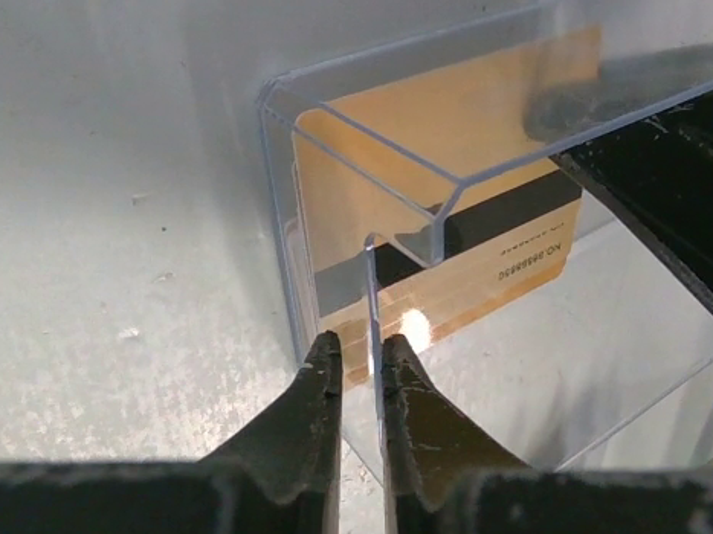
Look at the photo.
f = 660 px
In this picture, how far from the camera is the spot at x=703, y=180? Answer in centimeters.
13.9
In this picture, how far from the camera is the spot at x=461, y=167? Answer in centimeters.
15.3
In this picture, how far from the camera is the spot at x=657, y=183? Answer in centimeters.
14.4
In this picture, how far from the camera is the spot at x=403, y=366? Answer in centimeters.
11.6
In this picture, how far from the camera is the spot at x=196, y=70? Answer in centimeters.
12.7
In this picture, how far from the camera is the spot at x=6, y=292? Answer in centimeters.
12.8
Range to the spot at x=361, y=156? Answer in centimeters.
14.1
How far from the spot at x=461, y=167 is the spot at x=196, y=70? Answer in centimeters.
6.3
